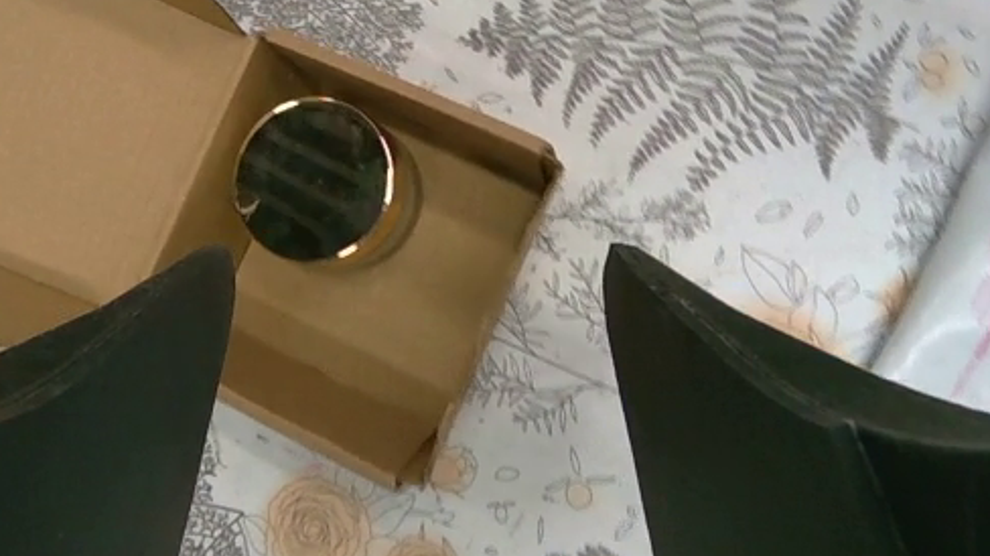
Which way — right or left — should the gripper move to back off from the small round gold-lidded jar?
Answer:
right
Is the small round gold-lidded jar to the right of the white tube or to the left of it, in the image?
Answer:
left
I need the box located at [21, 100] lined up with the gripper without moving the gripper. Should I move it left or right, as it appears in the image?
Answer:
right
